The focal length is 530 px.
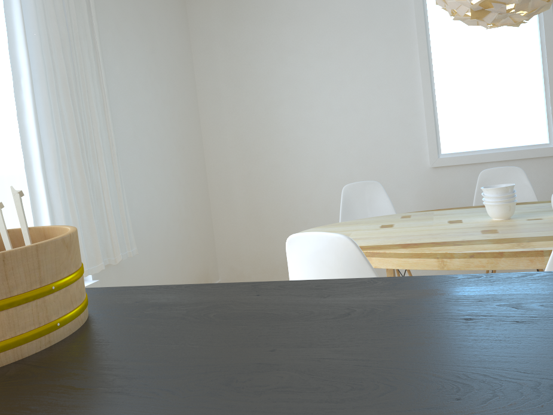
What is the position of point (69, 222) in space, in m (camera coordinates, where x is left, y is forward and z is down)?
(1.07, 2.76, 0.07)

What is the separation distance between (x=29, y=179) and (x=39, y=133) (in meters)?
0.23

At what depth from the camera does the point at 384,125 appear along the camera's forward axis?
4.13m

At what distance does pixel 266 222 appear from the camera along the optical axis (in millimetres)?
4529

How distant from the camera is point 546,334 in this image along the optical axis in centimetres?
56

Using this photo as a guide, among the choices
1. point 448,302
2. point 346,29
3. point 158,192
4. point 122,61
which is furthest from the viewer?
point 346,29

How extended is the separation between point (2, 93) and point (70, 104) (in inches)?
12.8

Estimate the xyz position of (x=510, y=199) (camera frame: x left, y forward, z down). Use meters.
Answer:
(-1.07, 2.42, -0.04)

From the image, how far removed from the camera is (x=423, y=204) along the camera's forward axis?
4.12 meters

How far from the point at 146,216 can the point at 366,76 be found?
6.54 feet

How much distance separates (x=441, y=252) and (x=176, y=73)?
2937mm

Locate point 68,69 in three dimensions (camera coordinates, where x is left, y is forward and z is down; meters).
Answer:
(1.13, 2.84, -0.75)

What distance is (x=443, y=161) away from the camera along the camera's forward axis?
3989mm

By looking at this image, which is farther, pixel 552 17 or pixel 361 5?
pixel 361 5

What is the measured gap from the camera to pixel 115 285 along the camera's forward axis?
10.7ft

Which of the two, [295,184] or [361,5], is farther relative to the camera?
[295,184]

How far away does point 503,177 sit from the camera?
3.31 metres

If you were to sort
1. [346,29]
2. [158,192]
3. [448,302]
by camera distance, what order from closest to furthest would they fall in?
[448,302] < [158,192] < [346,29]

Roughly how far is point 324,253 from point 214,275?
10.1 feet

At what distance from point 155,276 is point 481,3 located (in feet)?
8.77

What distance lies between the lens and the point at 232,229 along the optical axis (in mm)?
4632

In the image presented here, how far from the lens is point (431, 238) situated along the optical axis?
7.35ft

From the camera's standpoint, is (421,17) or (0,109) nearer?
(0,109)
